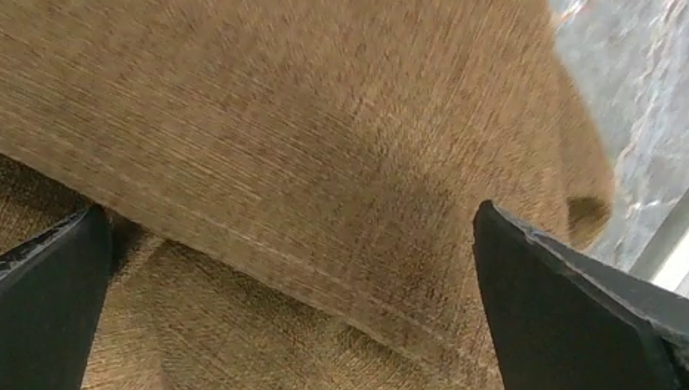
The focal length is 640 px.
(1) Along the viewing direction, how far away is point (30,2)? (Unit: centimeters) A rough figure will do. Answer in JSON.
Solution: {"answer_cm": 13}
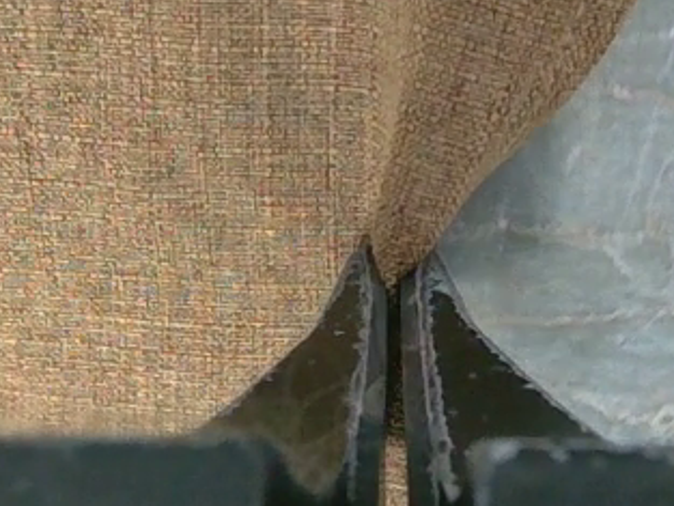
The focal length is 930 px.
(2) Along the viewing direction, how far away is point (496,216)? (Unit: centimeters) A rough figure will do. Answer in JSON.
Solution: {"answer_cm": 15}
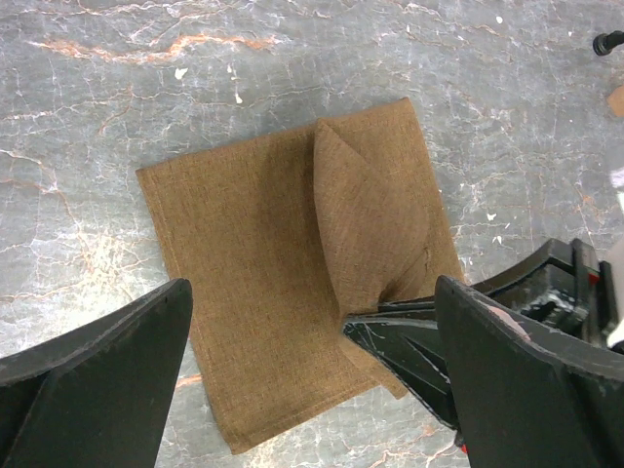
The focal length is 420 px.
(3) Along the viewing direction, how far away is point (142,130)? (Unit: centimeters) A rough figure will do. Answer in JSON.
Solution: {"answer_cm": 32}
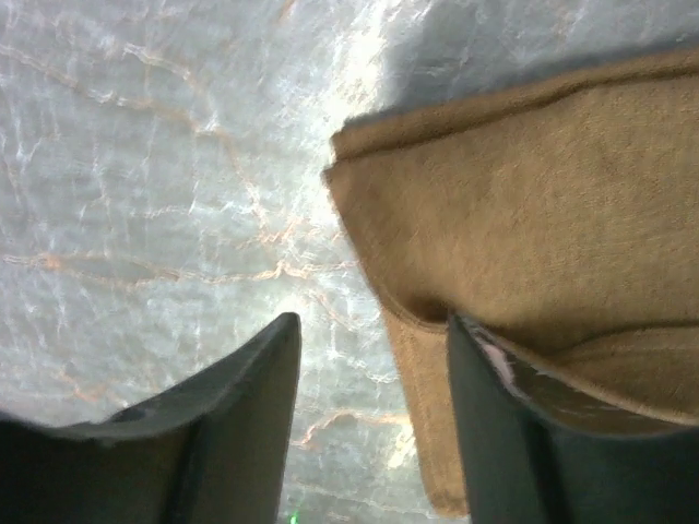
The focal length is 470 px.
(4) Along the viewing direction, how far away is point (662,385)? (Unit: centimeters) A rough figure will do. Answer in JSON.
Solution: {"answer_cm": 19}
